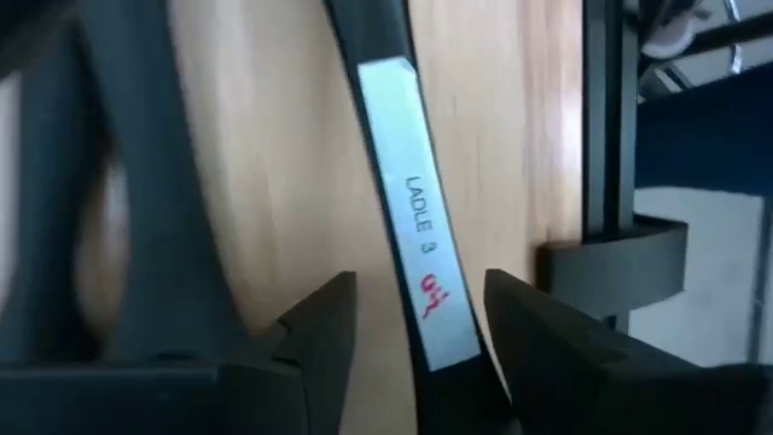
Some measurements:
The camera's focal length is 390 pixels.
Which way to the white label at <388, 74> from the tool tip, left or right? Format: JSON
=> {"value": "left"}
